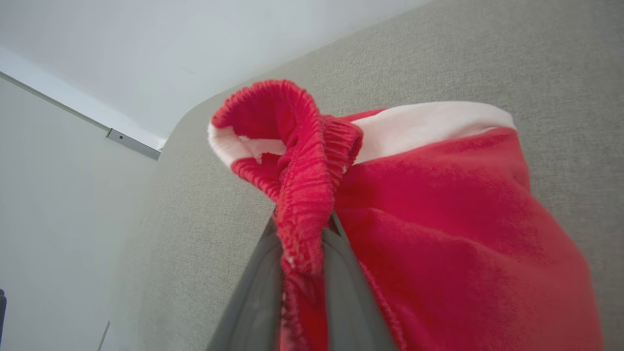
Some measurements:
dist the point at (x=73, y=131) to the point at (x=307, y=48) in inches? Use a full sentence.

Taking depth into account, the point at (x=73, y=131) and the point at (x=307, y=48) are 40.5 inches apart.

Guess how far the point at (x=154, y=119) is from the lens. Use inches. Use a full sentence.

In camera coordinates, the point at (x=154, y=119) has a depth of 35.0 inches.

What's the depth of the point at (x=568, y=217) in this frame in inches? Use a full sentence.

In camera coordinates, the point at (x=568, y=217) has a depth of 4.7 inches.

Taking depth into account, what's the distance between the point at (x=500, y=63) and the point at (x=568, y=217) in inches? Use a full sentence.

The estimated distance from the point at (x=568, y=217) to the point at (x=500, y=63) is 4.9 inches.

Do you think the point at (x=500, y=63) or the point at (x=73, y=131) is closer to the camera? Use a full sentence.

Measured from the camera, the closer of the point at (x=500, y=63) and the point at (x=73, y=131) is the point at (x=500, y=63).

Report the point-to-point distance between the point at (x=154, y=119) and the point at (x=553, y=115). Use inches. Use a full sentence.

distance from the point at (x=154, y=119) to the point at (x=553, y=115) is roughly 42.8 inches

